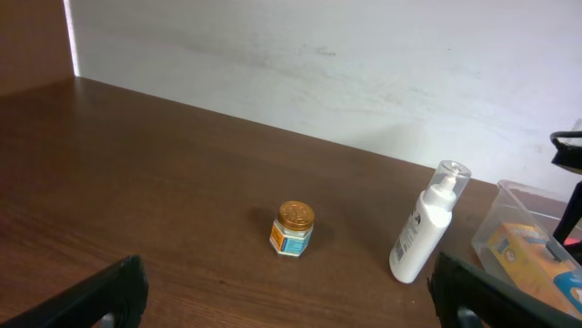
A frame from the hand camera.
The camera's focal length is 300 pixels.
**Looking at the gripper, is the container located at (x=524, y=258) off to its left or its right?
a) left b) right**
b)

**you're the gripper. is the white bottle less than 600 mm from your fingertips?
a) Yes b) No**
a)

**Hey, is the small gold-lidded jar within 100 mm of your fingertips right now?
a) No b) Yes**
a)

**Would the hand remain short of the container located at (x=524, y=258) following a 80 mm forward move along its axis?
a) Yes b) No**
a)

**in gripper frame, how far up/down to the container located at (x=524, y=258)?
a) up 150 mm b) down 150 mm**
b)

